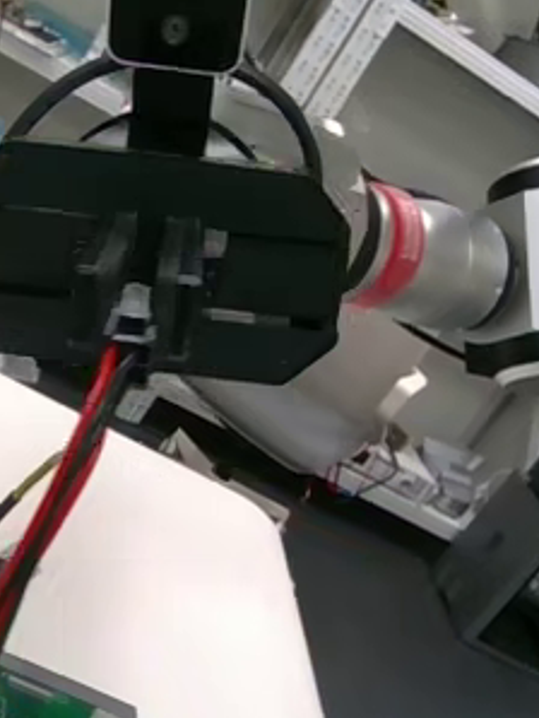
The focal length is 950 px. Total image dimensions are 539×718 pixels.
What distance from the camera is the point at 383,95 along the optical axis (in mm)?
3062

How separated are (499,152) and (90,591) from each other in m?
2.741

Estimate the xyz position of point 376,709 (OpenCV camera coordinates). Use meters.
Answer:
(0.249, 0.826, 2.218)

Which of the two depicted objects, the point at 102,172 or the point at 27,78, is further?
the point at 27,78

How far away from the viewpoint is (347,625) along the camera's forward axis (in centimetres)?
248.4

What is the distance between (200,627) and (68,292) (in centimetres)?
57.0

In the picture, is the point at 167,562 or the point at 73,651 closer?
the point at 73,651

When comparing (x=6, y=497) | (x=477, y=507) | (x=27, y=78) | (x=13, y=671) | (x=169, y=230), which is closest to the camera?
(x=169, y=230)

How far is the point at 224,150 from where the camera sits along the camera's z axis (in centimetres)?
33.3

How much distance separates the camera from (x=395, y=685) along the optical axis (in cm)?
236.2

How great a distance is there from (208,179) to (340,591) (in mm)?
2457

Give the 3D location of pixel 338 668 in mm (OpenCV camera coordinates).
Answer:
(162, 746, 2264)

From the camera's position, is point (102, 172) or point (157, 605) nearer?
point (102, 172)

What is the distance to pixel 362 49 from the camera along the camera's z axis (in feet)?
8.410

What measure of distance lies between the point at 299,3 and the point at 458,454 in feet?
5.125

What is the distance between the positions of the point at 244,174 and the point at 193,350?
0.056m

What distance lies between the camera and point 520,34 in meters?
2.989

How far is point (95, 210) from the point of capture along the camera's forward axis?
0.289 meters

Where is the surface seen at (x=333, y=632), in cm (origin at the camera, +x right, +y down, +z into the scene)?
(15.8, 69.7, 239.9)

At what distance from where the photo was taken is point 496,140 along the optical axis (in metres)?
3.184

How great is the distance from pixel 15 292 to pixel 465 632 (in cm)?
272.9

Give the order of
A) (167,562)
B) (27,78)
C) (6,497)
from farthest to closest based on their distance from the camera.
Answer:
1. (27,78)
2. (167,562)
3. (6,497)

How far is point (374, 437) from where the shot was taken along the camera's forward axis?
237.4cm
